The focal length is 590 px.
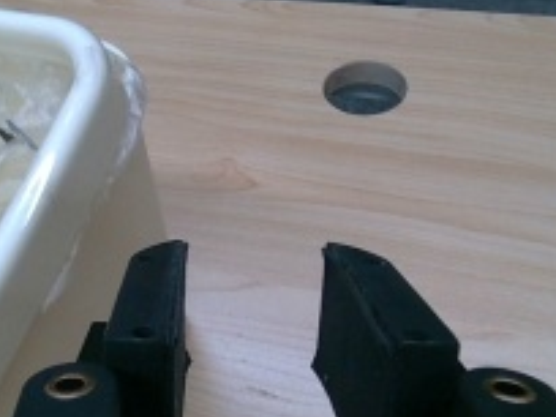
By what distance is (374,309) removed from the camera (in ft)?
0.264

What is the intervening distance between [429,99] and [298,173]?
94 millimetres

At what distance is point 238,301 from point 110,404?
0.738 feet

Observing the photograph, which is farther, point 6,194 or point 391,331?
point 6,194

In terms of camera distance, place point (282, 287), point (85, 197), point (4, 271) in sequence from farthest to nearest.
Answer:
point (282, 287), point (85, 197), point (4, 271)

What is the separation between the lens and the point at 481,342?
26.9cm

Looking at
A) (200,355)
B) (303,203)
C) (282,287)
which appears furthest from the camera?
(303,203)

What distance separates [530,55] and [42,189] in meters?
0.337

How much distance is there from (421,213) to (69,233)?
0.697 feet

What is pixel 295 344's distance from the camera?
271mm

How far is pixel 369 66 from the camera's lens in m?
0.394

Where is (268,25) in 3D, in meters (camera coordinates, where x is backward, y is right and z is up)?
(-0.423, -0.008, 0.126)

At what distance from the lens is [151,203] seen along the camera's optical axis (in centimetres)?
20.5

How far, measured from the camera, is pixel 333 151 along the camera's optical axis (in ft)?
1.131

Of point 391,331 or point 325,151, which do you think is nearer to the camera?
point 391,331

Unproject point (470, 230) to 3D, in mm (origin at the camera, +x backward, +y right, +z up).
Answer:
(-307, 94, -11)

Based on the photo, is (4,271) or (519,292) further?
(519,292)

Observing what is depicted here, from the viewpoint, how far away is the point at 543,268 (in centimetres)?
29.2

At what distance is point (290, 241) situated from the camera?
0.307 meters

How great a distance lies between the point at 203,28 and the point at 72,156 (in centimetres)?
30.7

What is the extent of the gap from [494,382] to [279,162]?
275 mm

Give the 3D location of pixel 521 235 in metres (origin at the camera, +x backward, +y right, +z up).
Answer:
(-0.304, 0.117, -0.014)

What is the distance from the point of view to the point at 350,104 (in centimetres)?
37.5
